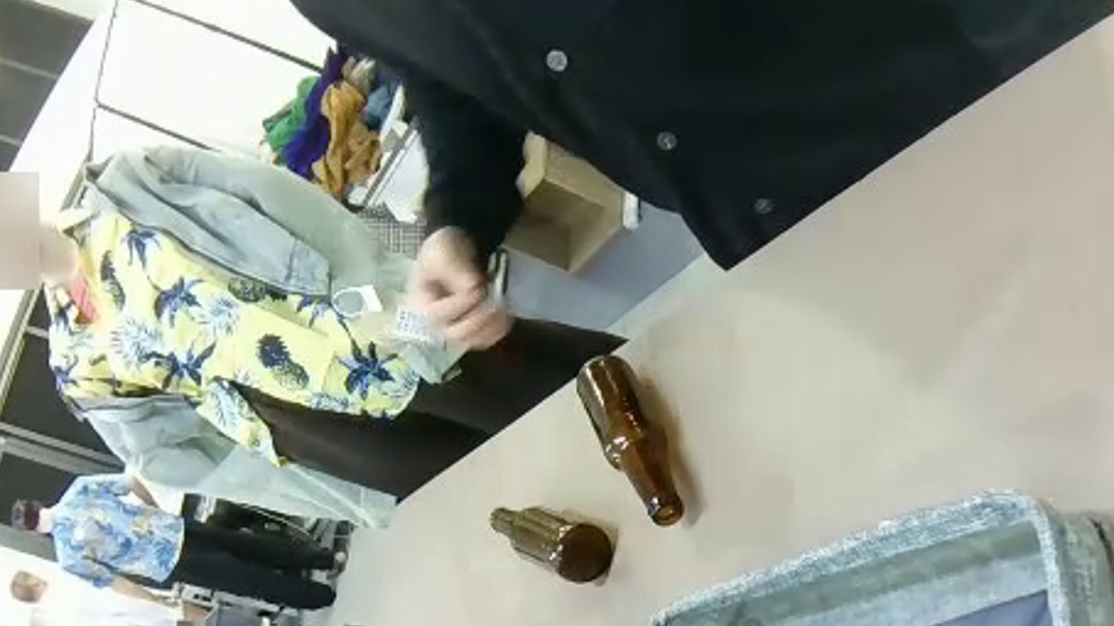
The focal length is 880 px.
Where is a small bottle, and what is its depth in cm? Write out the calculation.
Pixel: (607, 381)
Edges: (606, 455), (661, 428)
Apparent span = sqrt((661 - 606)^2 + (455 - 428)^2) = 61 px
True span: about 5.0 cm
Depth = focal length * true span / apparent span = 880 * 5.0 / 61 = 72.1 cm
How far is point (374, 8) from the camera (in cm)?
54.8
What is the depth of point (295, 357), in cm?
120.7
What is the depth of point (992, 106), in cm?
52.1
